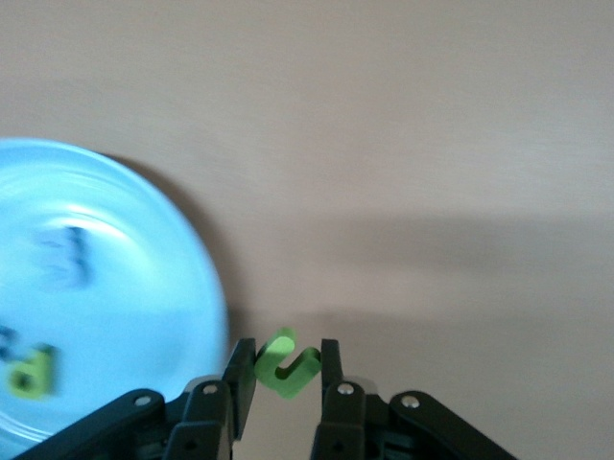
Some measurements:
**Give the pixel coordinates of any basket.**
The camera can't see the basket from here.

